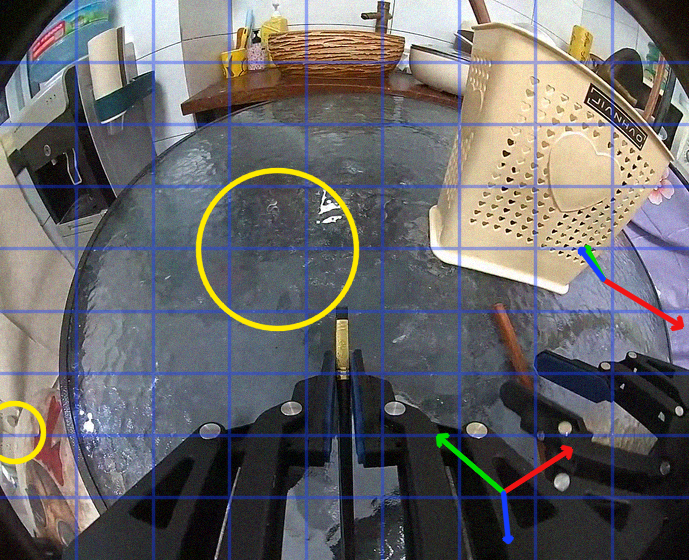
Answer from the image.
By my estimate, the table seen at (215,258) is 6.6 in from the camera.
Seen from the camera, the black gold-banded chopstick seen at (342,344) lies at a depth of 4.8 in.
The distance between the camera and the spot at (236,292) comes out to 6.0 in.
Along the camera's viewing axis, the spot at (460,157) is 5.1 in out.
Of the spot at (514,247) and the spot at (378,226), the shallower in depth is the spot at (514,247).
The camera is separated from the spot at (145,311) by 5.5 in.
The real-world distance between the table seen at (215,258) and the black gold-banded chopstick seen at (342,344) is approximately 4.3 in.
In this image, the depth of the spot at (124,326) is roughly 5.2 in.
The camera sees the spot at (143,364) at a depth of 4.7 in.
